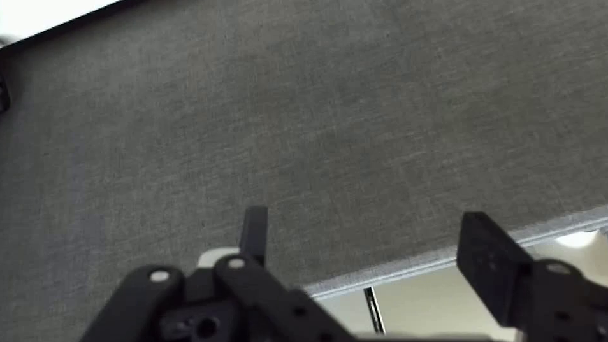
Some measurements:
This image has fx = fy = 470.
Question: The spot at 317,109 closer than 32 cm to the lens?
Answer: No

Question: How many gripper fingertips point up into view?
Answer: Two

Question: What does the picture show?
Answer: A black gripper in front of a large dark grey, fabric-textured surface, with a pale, shiny area beyond its edge at the lower right.

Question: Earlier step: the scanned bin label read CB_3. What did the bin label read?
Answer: CB_3

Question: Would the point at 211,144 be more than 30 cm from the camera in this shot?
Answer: Yes

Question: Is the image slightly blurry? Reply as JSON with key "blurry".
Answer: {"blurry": true}

